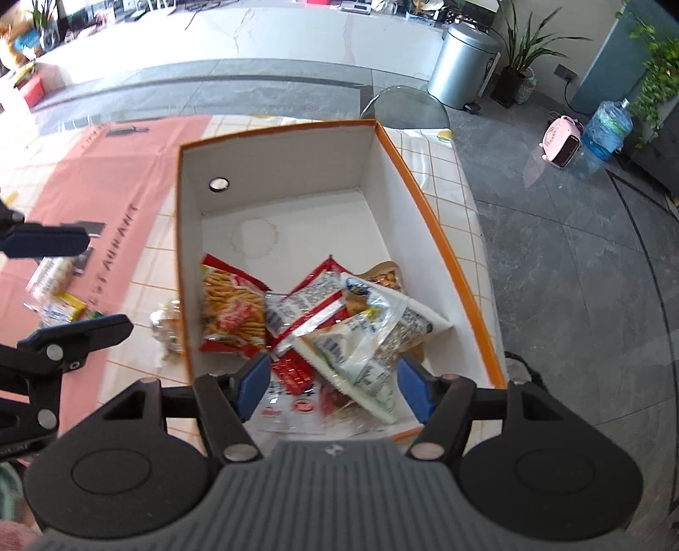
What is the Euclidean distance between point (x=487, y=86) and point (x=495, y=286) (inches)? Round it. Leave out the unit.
52
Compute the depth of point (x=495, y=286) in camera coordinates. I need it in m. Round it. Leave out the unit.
0.86
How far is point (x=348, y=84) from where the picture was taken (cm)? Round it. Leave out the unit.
123
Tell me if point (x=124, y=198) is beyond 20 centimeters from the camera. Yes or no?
Yes.
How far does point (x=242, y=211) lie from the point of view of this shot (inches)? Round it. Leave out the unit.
14
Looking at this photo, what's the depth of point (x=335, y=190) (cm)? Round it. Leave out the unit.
40
